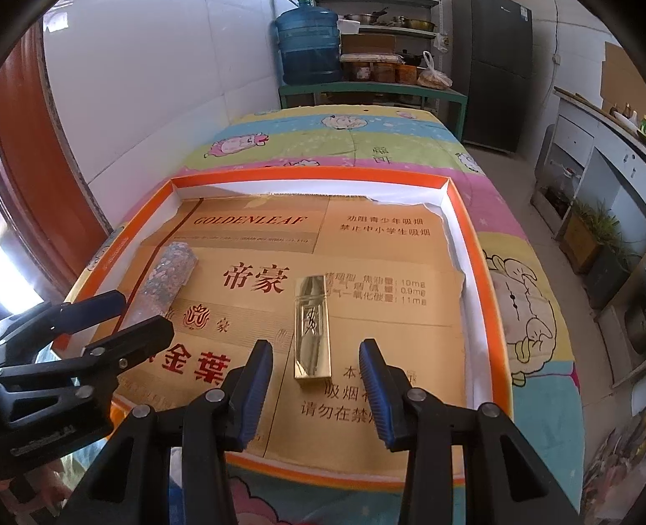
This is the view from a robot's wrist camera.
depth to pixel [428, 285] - 16.1 centimetres
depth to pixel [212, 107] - 48.3 centimetres
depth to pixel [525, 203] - 116.1 centimetres
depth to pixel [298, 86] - 91.1 centimetres
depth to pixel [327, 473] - 8.9 centimetres
